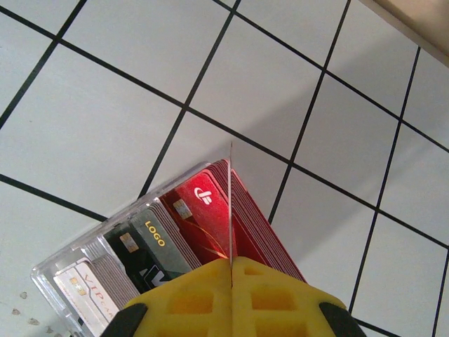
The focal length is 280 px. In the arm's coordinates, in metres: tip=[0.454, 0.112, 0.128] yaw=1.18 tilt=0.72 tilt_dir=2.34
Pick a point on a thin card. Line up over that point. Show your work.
Thin card: at (231, 203)
Where the gripper would land: (196, 256)
Offset right in the picture ≈ 0.010 m
Offset up in the picture ≈ 0.026 m
Picture right, in the arm's axes = (cos(yaw), sin(yaw)) = (cos(1.18), sin(1.18)) = (0.381, 0.925)
Picture up, in the arm's axes = (-sin(yaw), cos(yaw)) = (-0.925, 0.381)
Move = offset right × picture right + offset up × picture up = 0.010 × (0.381, 0.925) + 0.026 × (-0.925, 0.381) = (-0.020, 0.019) m
Goal = tip + move = (0.454, 0.112) + (-0.020, 0.019) = (0.434, 0.131) m
Length of the move = √((-0.020)² + 0.019²) = 0.028 m
Lined up already (within 0.02 m)? 0.028 ≥ 0.02, so no
